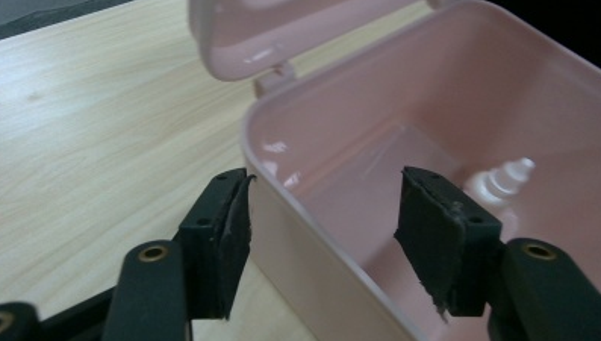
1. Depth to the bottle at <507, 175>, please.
Approximately 21.5 centimetres.
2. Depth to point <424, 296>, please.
Approximately 23.9 centimetres.
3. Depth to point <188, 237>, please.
Approximately 7.1 centimetres.
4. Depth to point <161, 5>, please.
Approximately 37.2 centimetres.
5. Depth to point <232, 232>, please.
Approximately 8.1 centimetres.
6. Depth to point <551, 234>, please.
Approximately 25.6 centimetres.
